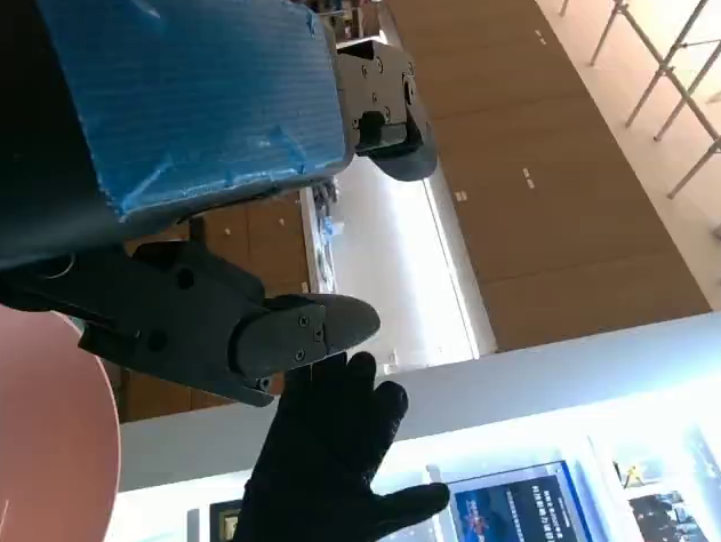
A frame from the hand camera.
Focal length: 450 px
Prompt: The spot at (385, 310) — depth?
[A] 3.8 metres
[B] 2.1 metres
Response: [B] 2.1 metres

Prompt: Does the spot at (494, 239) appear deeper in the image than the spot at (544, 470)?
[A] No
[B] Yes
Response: [B] Yes

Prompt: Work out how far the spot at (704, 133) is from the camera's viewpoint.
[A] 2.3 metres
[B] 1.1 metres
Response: [A] 2.3 metres

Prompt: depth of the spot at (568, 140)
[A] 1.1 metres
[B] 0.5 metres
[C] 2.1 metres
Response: [C] 2.1 metres

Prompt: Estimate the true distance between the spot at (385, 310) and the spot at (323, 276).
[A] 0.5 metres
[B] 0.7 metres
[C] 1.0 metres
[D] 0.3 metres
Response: [D] 0.3 metres

